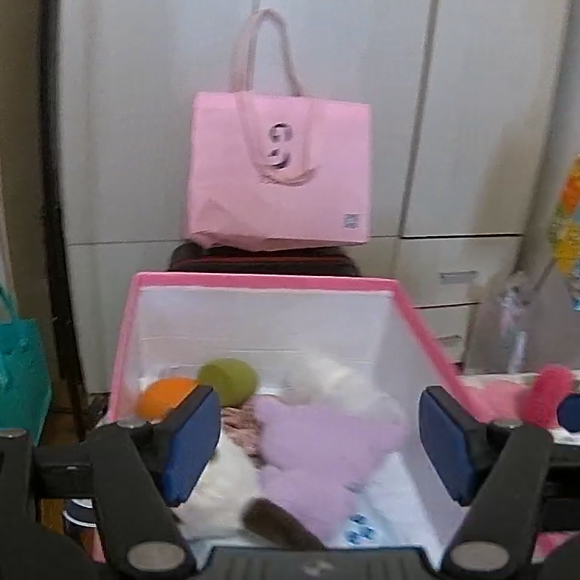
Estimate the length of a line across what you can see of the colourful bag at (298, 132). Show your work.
True size ≈ 31.1 cm
Edge pixels: (192, 126), (369, 136)
Size in the image = √((369 − 192)² + (136 − 126)²) = 177 px
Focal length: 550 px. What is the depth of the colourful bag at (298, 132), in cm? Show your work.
Depth = focal length × true size ÷ size in the image = 550 × 31.1 ÷ 177 = 96.6 cm
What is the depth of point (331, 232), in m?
0.952
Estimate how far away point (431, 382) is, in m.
0.359
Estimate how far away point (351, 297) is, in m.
0.430
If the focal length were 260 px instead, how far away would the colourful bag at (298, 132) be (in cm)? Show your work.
Depth = focal length × true size ÷ size in the image = 260 × 31.1 ÷ 177 = 45.7 cm
